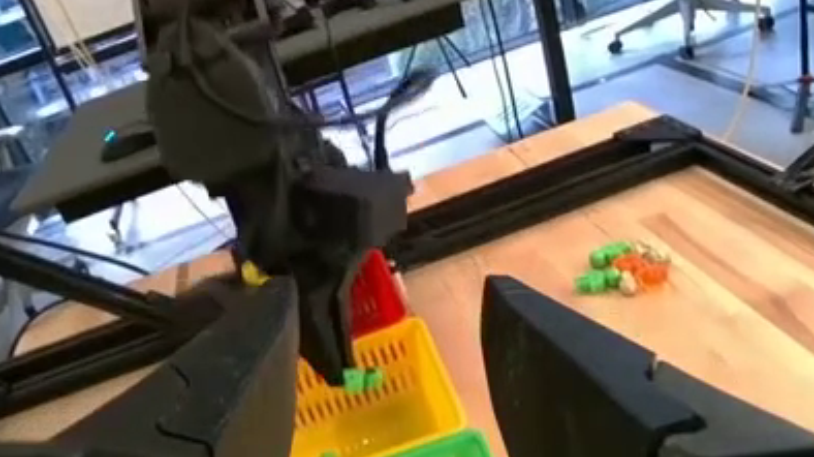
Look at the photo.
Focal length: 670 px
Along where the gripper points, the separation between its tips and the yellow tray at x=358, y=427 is 28 cm.
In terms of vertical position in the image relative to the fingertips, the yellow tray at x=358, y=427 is further down.
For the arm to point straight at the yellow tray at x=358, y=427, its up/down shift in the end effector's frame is 27 cm down.
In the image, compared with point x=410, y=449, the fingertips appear higher.
